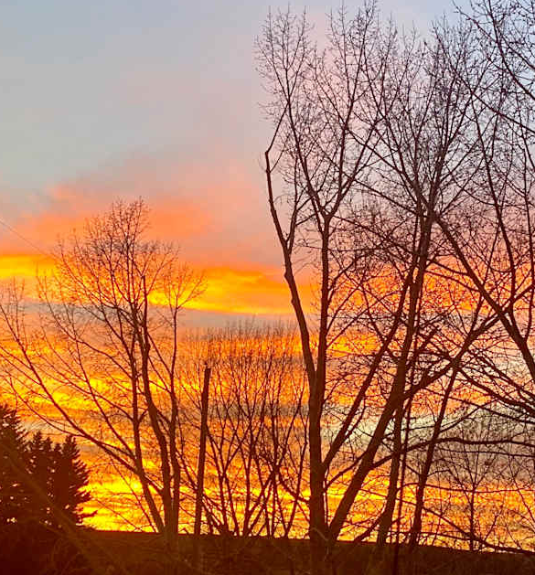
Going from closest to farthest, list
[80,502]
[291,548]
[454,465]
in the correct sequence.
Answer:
[454,465] → [291,548] → [80,502]

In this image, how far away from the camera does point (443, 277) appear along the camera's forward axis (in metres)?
13.5

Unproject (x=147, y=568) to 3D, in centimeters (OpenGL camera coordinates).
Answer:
(-339, -796, -3111)

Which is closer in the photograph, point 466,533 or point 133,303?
point 466,533

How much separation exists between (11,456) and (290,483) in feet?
30.5

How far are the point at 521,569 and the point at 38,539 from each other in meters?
30.1

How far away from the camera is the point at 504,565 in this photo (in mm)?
16473

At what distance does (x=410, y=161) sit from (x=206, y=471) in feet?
39.7

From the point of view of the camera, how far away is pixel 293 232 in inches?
951

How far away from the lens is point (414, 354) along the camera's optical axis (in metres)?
12.8

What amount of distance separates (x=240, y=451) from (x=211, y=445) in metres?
1.18

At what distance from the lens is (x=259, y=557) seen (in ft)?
82.1

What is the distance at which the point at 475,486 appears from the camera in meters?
14.9

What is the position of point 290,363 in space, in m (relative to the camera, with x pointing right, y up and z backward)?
(0.60, -1.92, -27.21)

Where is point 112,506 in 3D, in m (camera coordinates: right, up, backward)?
(-4.27, -6.01, -29.97)

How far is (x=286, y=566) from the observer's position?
2441 centimetres

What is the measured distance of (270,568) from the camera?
24588mm

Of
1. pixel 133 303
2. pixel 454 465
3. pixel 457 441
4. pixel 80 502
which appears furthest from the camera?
pixel 80 502

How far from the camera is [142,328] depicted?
28883 millimetres

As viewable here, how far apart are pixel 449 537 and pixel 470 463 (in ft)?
7.46

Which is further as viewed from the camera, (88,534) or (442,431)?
(88,534)

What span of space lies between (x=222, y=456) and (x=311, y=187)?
751 centimetres

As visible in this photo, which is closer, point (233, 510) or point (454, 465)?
point (454, 465)
